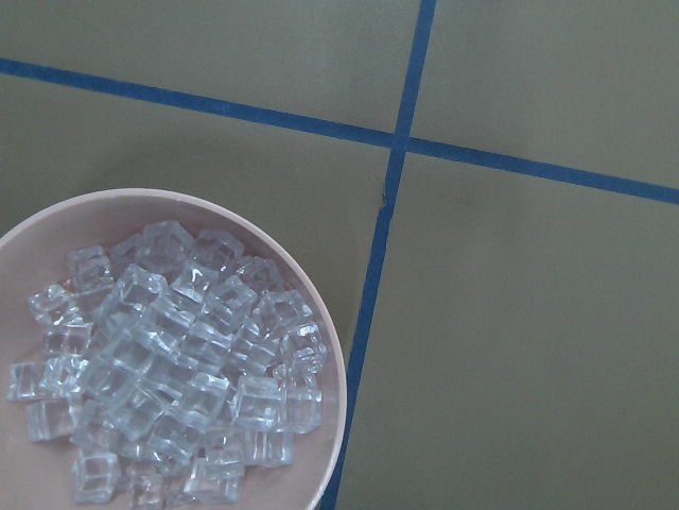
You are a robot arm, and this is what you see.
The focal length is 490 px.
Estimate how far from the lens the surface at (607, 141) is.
13.0 in
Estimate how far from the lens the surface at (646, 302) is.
13.1 in
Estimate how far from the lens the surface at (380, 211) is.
13.0 in
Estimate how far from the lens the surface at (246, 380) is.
10.9 in
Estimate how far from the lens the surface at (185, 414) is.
10.9 in
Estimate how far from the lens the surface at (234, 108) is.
12.9 in
